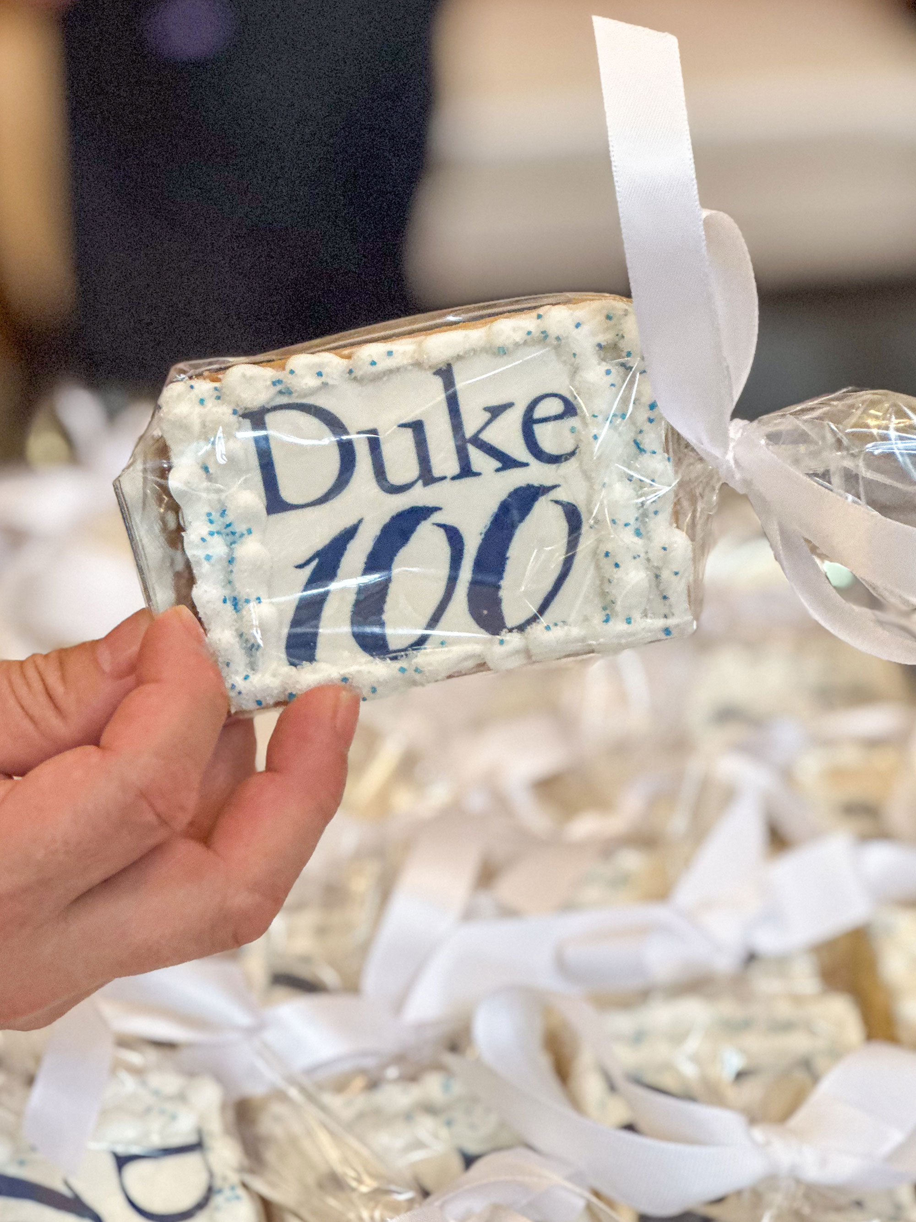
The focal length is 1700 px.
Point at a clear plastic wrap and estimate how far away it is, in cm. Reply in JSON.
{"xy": [419, 499], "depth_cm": 30.9}
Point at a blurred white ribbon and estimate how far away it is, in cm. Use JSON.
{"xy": [202, 1038], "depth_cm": 36.4}
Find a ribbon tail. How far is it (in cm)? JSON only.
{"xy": [70, 1087], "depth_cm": 33.6}
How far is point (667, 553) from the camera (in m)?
0.32
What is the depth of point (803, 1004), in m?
0.40
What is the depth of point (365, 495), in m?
0.31
